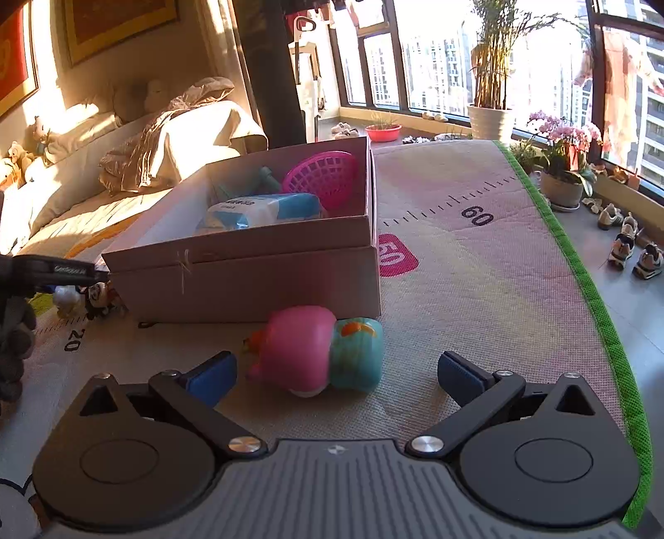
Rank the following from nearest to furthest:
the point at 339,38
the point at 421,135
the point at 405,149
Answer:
the point at 405,149 < the point at 421,135 < the point at 339,38

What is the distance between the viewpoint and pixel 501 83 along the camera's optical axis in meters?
1.41

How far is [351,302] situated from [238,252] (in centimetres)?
7.1

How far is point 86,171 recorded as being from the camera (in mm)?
1098

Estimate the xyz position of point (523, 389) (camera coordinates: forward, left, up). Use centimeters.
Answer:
(7.5, -5.5, -3.2)

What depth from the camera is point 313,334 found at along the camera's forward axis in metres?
0.14

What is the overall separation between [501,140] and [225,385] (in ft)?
6.67

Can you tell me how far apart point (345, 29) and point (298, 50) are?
2101 millimetres

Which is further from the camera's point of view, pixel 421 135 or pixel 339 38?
pixel 339 38

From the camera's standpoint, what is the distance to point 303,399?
15.2cm

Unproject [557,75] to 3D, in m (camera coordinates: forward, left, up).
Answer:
(1.239, -1.401, 1.287)

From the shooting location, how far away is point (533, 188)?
270mm

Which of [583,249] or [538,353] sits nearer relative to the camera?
[538,353]

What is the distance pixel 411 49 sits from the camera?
2356mm

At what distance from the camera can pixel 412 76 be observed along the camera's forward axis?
254.2 centimetres

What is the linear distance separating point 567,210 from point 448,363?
1.70 m

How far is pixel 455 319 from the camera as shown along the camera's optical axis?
7.06 inches
